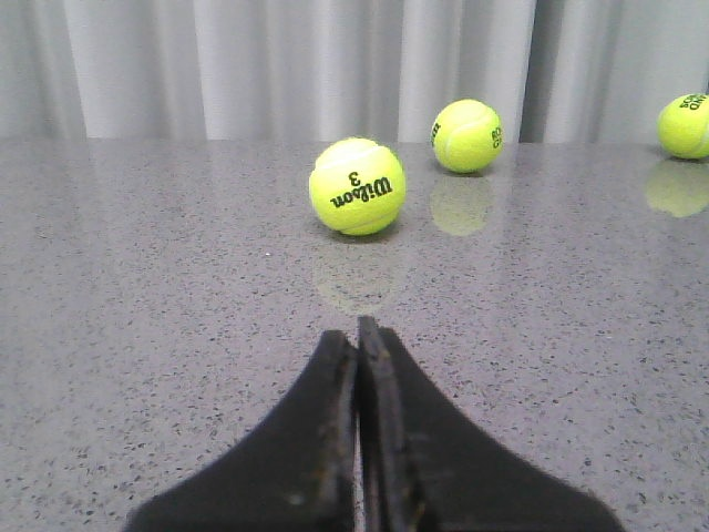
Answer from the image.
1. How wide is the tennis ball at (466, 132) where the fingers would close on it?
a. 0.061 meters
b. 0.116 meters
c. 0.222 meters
a. 0.061 meters
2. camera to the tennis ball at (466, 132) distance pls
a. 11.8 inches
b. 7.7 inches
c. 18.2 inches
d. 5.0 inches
c. 18.2 inches
